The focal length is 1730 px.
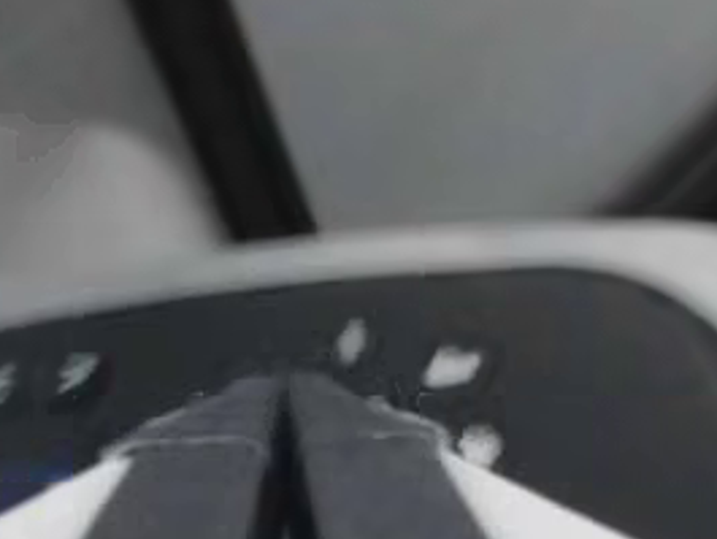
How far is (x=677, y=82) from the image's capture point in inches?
23.93

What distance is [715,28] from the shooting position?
609 millimetres

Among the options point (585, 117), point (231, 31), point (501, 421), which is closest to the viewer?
point (501, 421)

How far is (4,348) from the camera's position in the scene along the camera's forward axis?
252mm

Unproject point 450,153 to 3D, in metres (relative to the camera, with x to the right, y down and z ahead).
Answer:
(0.028, -0.035, 0.530)

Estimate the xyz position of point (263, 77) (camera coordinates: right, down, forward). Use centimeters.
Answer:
(-2.4, -4.9, 44.7)

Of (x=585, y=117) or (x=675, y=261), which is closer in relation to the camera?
(x=675, y=261)

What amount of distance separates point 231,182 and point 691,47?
0.219 metres

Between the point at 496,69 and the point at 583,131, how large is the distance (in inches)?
2.54

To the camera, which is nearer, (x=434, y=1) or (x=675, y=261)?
(x=675, y=261)

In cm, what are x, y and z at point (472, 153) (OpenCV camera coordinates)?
(3.5, -3.6, 53.8)

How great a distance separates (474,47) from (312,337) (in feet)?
0.916

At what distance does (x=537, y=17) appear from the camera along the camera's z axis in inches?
20.86

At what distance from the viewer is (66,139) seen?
1.056 feet

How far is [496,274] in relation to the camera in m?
0.255

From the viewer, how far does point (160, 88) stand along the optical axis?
0.443m

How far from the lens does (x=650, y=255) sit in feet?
0.854

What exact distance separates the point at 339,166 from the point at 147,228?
0.192 meters

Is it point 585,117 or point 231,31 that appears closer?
point 231,31

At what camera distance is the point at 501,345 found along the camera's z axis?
245mm

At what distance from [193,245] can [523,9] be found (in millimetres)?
241

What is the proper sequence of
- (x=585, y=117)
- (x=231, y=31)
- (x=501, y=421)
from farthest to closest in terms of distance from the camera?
(x=585, y=117), (x=231, y=31), (x=501, y=421)

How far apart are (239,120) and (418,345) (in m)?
0.206
